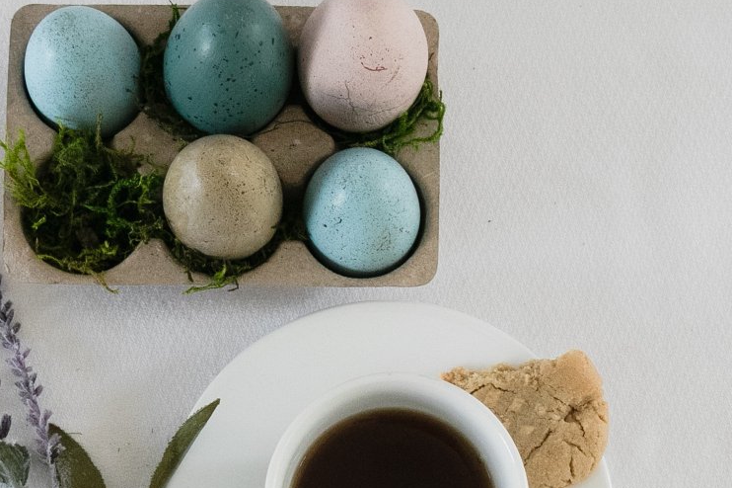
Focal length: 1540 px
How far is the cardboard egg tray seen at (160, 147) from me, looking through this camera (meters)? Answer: 0.55 meters
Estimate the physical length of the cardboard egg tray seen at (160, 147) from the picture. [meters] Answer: 0.15 meters
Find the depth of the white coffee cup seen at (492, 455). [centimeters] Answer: 49 centimeters
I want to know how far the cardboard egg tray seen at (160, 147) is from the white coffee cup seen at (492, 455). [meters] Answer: 0.16 meters
